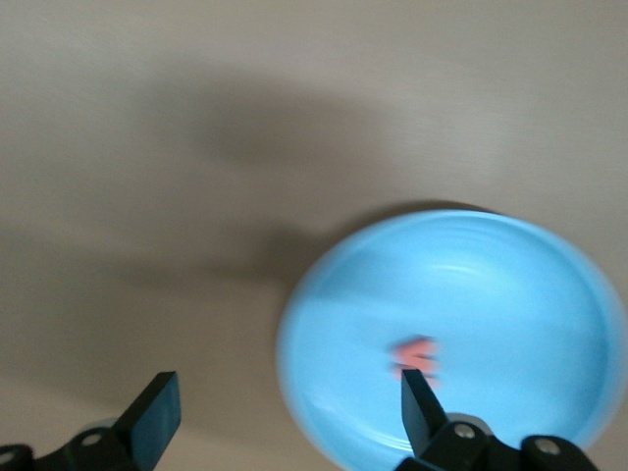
the point at 424,105 distance from viewpoint	21.4 cm.
less depth (the point at 580,131 vs the point at 193,367)	The point at 580,131.
the point at 532,359 depth from viewpoint	24.0 cm.
range to the point at 289,409	27.6 cm.
the point at 470,339 camera distance	24.3 cm.
